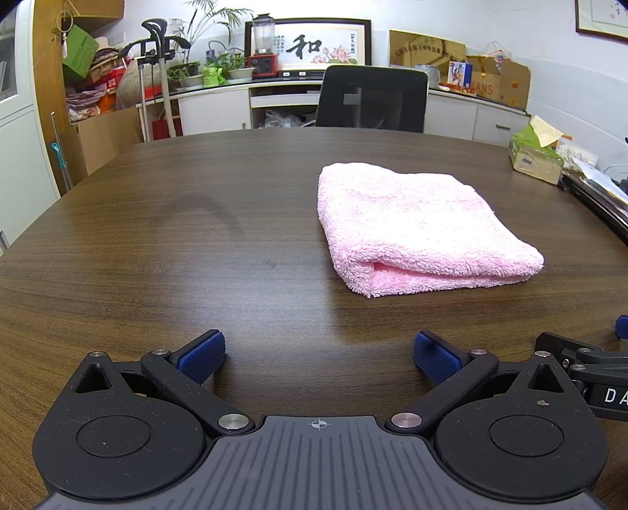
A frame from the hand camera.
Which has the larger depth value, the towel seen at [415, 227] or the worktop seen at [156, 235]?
the worktop

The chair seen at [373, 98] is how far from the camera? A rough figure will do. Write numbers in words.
ninety-nine centimetres

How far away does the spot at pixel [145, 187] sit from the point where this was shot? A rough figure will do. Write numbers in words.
thirty-three centimetres

